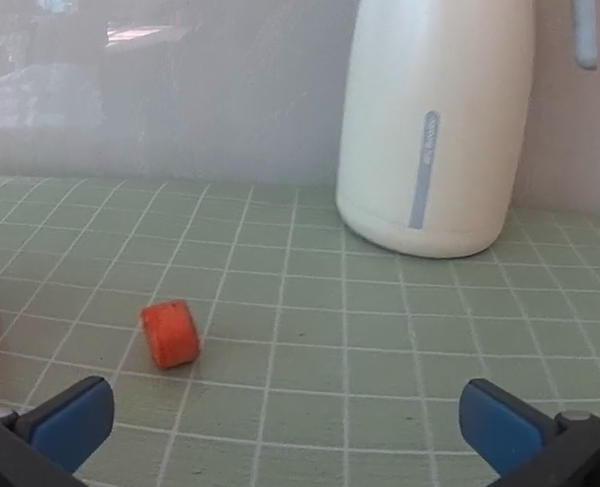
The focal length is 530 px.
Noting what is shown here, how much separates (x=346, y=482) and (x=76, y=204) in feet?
1.00

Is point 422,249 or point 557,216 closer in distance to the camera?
point 422,249

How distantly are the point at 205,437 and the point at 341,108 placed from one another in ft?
1.03

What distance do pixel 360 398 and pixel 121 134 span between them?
0.34 meters

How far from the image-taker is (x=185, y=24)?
42.3 cm

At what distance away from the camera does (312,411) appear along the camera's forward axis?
0.23 meters

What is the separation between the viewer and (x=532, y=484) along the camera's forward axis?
66 mm

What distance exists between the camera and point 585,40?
30.0 centimetres

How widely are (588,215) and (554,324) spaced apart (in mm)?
198

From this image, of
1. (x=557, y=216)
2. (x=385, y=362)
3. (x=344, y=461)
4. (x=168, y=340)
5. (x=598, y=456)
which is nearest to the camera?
(x=598, y=456)

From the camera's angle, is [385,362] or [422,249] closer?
[385,362]

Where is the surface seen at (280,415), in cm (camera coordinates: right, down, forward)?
(-0.8, 7.7, 23.1)

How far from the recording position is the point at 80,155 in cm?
48.1

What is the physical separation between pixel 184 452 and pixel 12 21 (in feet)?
1.42

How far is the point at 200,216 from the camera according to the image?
39.5 centimetres

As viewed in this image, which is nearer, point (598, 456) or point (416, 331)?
point (598, 456)

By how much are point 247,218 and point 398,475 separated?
23.9 cm

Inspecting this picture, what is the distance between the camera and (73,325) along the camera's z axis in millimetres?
274

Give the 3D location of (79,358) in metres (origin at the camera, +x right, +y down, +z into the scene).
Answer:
(-0.112, 0.058, 0.252)

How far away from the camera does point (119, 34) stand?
429 mm

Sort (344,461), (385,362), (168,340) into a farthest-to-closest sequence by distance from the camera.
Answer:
(385,362) > (168,340) > (344,461)

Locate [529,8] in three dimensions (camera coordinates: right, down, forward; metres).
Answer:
(0.148, -0.153, 0.301)

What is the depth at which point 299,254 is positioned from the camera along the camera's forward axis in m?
0.36
